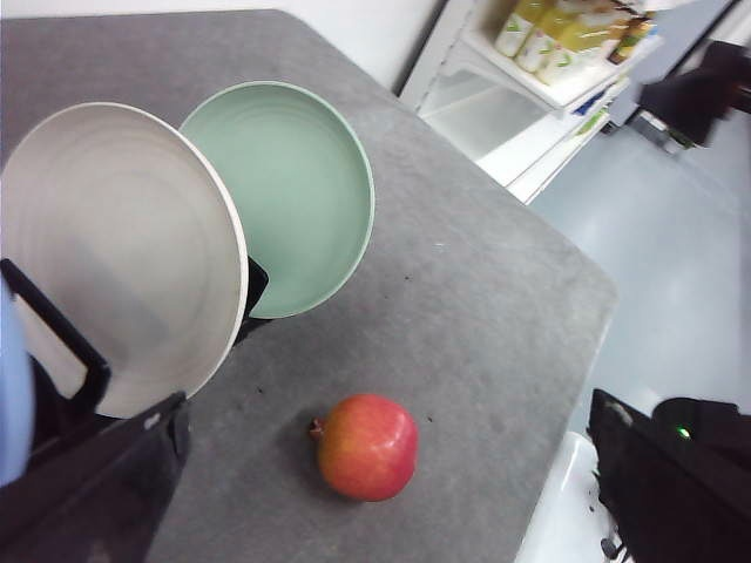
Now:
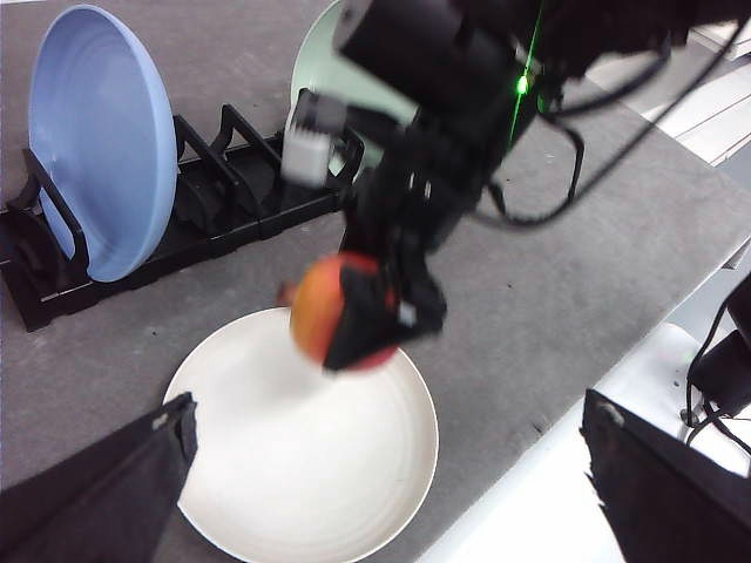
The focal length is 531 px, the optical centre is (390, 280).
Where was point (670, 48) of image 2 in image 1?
moved
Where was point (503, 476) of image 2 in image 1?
out of view
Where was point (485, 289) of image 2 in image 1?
hidden
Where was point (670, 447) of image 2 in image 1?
on the gripper
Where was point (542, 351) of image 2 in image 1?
[474, 501]
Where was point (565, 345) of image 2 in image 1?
[493, 487]
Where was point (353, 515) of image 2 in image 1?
out of view
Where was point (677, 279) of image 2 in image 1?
[569, 379]
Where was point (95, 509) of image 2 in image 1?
on the gripper
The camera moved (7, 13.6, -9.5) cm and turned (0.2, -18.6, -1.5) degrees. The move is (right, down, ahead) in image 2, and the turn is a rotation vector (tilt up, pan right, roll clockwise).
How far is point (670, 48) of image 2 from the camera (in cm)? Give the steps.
Match in image 1: it moved, so can't triangulate
Depth ≈ 26.2 cm
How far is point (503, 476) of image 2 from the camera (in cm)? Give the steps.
Match in image 1: out of view, so can't triangulate
Depth ≈ 43.9 cm
